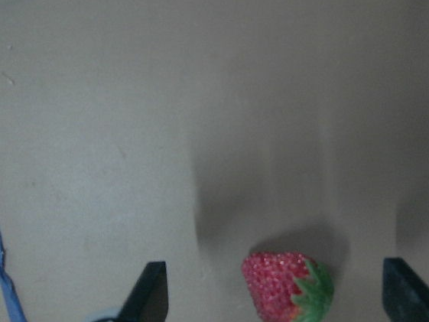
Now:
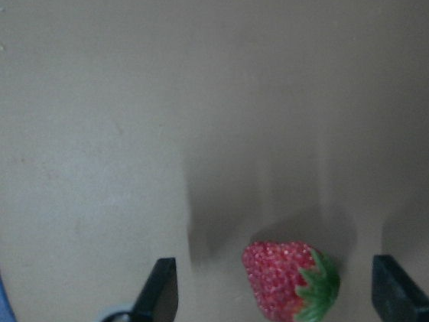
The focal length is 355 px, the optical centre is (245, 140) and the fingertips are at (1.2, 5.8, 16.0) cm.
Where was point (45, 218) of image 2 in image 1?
[56, 236]
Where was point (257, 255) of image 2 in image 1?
[255, 266]
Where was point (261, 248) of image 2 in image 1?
[258, 259]
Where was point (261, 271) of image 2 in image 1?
[259, 281]
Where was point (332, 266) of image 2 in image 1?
[325, 274]
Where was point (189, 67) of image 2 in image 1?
[185, 94]
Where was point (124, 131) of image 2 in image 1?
[126, 154]
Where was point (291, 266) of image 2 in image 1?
[286, 276]
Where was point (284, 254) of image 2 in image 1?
[280, 264]
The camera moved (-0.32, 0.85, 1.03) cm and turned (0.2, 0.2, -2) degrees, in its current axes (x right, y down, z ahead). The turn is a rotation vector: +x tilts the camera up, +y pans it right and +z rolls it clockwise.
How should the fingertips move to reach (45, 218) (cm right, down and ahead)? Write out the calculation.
Same point in image 1: (56, 236)
Lens distortion: small
Without the rotation = (56, 236) rotated by (-0.2, -0.2, 2) degrees = (51, 231)
Parallax in y = 231 - 218 = 13 px
Pixels from centre = 231 - 140 = 91 px
Depth = (focal length * move down - pixels from centre * move ahead) / parallax = (355 * 0.85 - 91 * 1.03) / 13 = (301.75 - 93.73) / 13 = 208.02 / 13 = 16.0 cm
Right of the camera = (x - centre x) * depth / focal length = (45 - 245) * 16.0 / 355 = -9.0 cm
Down from the camera = (y - centre y) * depth / focal length = (218 - 140) * 16.0 / 355 = 3.5 cm
From the fingertips = (right, down, depth) - fingertips = (-9.0, 3.5, 16.0) - (1.2, 5.8, 16.0) = (-10.2, -2.3, 0.0) cm
Would the fingertips close on that exact spot? no
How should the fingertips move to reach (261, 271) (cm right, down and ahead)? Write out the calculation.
Same point in image 1: (259, 281)
Lens distortion: small, but the shift is too small to rely on once the turn is undone
Depth ≈ 14.1 cm
Right of the camera = (x - centre x) * depth / focal length = (261 - 245) * 14.1 / 355 = 0.6 cm
Down from the camera = (y - centre y) * depth / focal length = (271 - 140) * 14.1 / 355 = 5.2 cm
From the fingertips = (right, down, depth) - fingertips = (0.6, 5.2, 14.1) - (1.2, 5.8, 16.0) = (-0.6, -0.6, -1.9) cm
Would the fingertips close on that exact spot? yes
